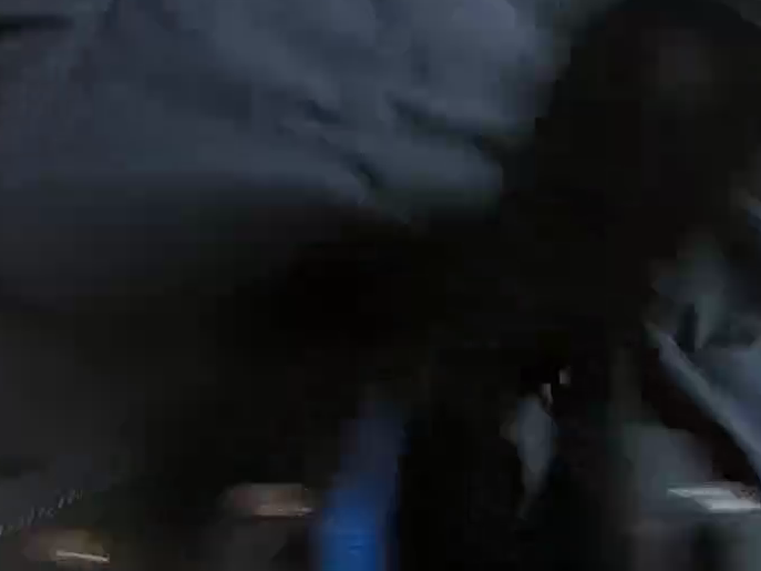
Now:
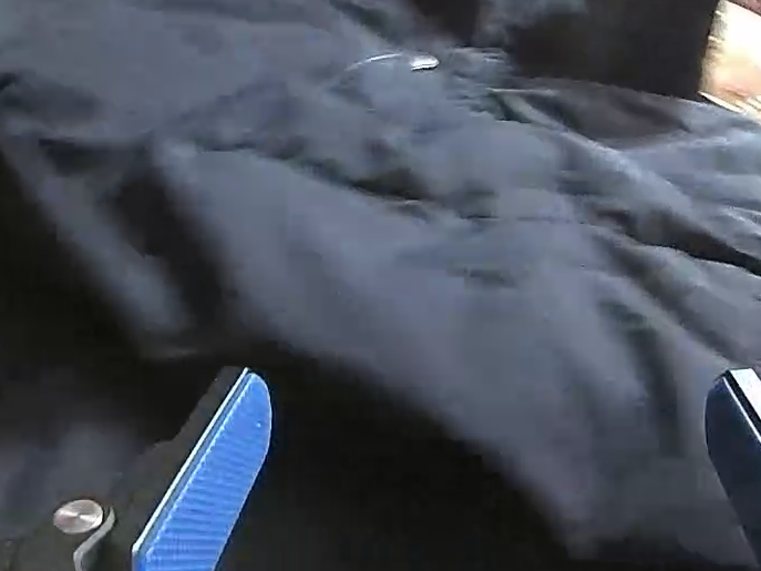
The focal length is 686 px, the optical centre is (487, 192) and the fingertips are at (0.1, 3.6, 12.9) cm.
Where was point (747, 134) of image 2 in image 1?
out of view
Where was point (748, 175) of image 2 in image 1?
out of view
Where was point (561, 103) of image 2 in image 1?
out of view
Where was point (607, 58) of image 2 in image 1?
out of view
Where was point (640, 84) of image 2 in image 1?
out of view
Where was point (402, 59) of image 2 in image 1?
out of view
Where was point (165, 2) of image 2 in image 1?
[548, 17]
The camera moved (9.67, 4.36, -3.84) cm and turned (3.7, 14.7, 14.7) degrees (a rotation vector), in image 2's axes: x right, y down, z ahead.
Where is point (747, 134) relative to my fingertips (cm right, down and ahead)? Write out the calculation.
In image 1: out of view, so can't triangulate
Estimated depth ≈ 33.6 cm
Right of the camera ≈ 13.4 cm
Down from the camera ≈ -3.0 cm
Offset = (right, down, depth) - fingertips = (13.4, -3.0, 33.6) - (0.1, 3.6, 12.9) = (13.3, -6.6, 20.7) cm
If I closed now, would that point be between the fingertips? no
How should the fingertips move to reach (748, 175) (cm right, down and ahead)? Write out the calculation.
In image 1: out of view, so can't triangulate
Estimated depth ≈ 28.8 cm
Right of the camera ≈ 11.5 cm
Down from the camera ≈ -0.8 cm
Offset = (right, down, depth) - fingertips = (11.5, -0.8, 28.8) - (0.1, 3.6, 12.9) = (11.4, -4.4, 15.9) cm
If I closed now, would that point be between the fingertips? no
